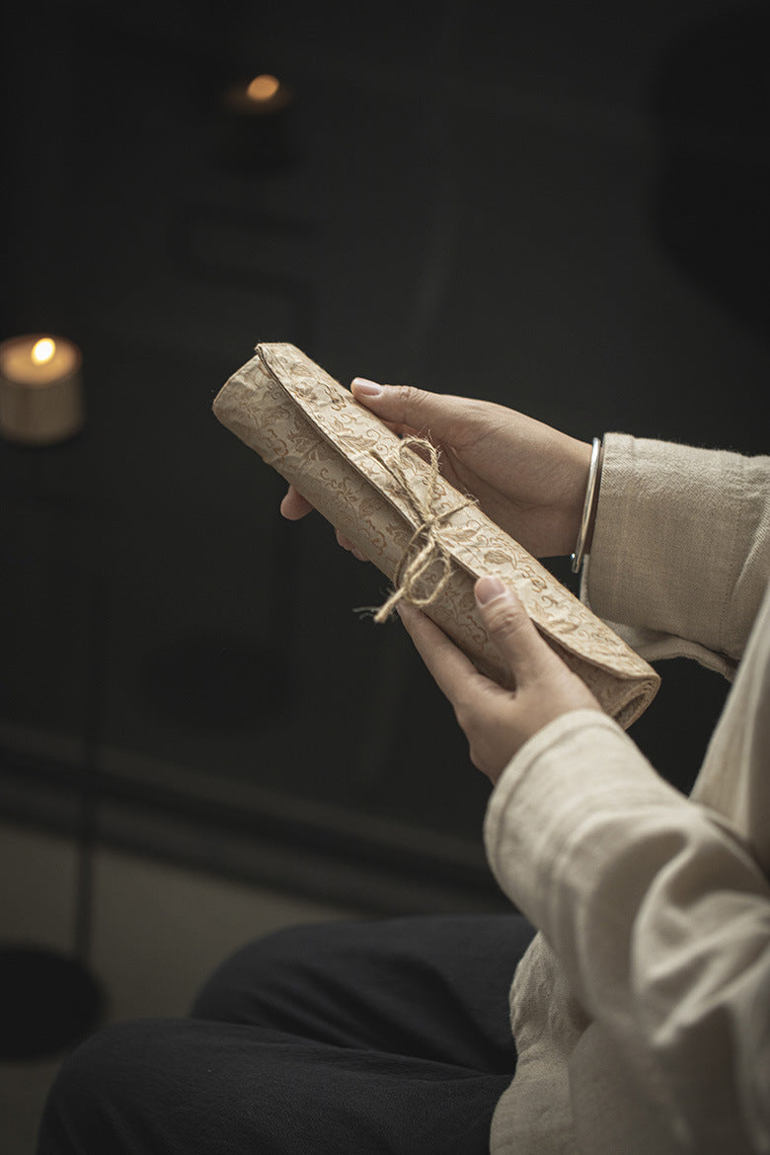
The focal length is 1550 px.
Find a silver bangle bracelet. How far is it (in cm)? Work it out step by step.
Position in the image: (587, 504)
Edge pixels: (575, 573), (599, 438)
Size in the image = √((599 - 575)² + (573 - 438)²) = 137 px
Real size ≈ 6.8 cm
Depth = focal length × real size / size in the image = 1550 × 6.8 / 137 = 76.9 cm
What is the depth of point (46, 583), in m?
1.13
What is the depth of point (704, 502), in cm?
74.4
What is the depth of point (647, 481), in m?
0.75
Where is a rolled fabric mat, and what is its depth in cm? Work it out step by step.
Position in the image: (418, 522)
Edge pixels: (234, 373), (643, 709)
Size in the image = √((643 - 234)² + (709 - 373)²) = 529 px
Real size ≈ 24.6 cm
Depth = focal length × real size / size in the image = 1550 × 24.6 / 529 = 72.1 cm
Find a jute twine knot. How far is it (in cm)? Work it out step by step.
Position in the image: (422, 531)
Edge pixels: (417, 605), (422, 439)
Size in the image = √((422 - 417)² + (605 - 439)²) = 166 px
Real size ≈ 7.6 cm
Depth = focal length × real size / size in the image = 1550 × 7.6 / 166 = 71.0 cm
